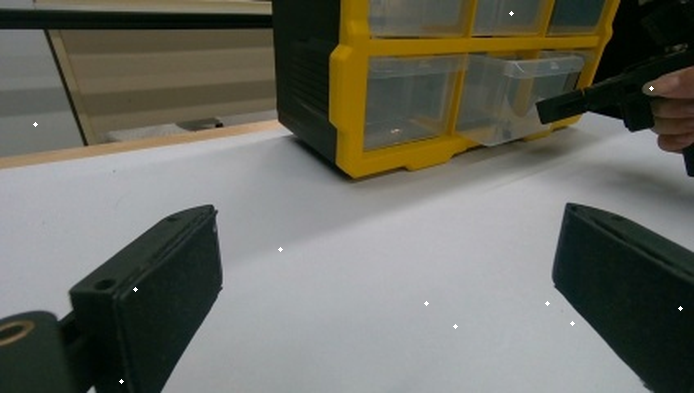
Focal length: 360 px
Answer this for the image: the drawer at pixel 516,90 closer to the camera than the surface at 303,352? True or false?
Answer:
false
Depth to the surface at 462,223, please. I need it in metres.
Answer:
0.276
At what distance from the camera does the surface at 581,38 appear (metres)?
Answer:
0.420
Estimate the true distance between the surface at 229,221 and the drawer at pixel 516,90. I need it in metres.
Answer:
0.278
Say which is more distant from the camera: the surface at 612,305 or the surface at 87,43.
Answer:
surface at 87,43
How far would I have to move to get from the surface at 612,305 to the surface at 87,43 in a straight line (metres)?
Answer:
1.426
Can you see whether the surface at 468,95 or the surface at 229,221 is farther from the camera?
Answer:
surface at 468,95
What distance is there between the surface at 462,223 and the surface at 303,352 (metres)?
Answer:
0.162
